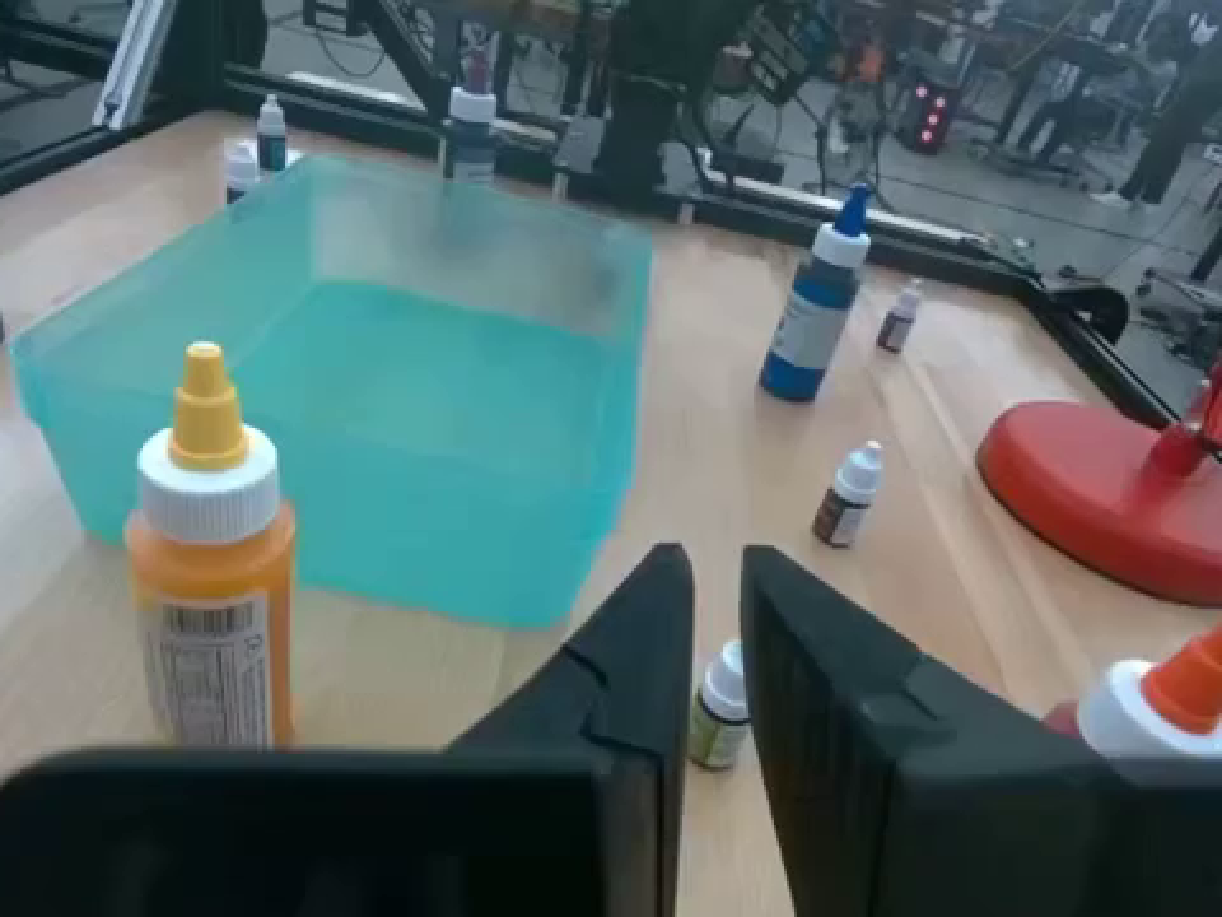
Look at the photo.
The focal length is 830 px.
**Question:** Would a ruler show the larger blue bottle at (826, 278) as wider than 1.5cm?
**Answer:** Yes.

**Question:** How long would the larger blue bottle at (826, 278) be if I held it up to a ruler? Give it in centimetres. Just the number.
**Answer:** 12.1

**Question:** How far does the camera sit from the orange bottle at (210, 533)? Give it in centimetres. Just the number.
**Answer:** 16.6

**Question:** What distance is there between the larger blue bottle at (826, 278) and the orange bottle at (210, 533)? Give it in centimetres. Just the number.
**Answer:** 34.3

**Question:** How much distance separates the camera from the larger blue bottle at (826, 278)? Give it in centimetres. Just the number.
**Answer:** 43.1

